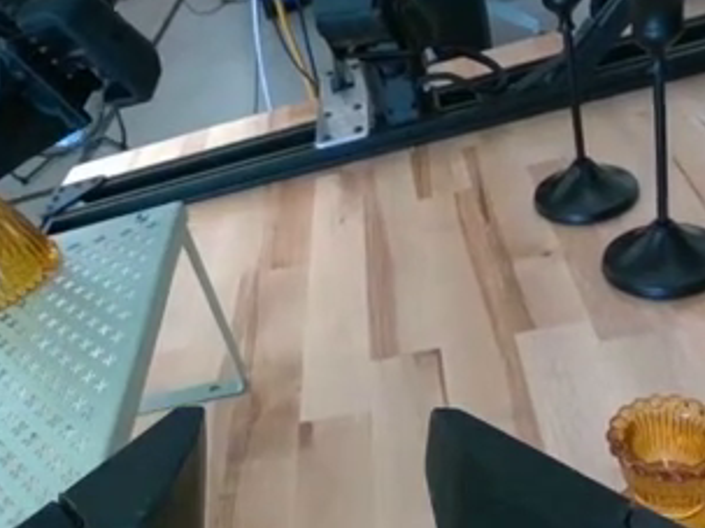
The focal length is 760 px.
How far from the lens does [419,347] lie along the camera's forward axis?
47.3 centimetres

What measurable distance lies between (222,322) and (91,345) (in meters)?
0.149

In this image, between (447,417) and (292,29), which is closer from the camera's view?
(447,417)

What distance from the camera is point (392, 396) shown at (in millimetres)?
444

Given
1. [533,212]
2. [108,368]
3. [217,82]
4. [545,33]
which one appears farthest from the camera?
[217,82]

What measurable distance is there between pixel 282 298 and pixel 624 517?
0.486 metres

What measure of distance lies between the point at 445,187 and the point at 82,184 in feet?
1.323

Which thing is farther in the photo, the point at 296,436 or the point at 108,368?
the point at 296,436

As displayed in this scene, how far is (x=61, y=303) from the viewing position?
35.6cm

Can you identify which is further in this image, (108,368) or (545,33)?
(545,33)

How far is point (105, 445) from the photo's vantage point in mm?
261

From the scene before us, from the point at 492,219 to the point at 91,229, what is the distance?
293 millimetres

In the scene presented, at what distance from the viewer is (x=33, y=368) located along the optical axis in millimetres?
314

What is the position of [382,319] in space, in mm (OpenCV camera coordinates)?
(18, 38, 507)

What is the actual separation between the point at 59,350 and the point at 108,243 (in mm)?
89

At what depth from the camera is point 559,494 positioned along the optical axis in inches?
3.11

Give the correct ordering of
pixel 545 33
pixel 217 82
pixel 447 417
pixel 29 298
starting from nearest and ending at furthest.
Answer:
pixel 447 417
pixel 29 298
pixel 545 33
pixel 217 82

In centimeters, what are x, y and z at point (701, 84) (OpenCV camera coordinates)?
(27.5, -14.2, 65.1)

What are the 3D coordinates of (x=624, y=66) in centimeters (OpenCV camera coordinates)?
(22.6, -16.6, 68.2)

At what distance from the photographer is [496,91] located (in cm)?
70.3

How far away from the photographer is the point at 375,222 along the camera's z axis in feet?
2.006

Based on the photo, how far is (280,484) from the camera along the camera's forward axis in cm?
40.8

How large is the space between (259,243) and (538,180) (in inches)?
8.84
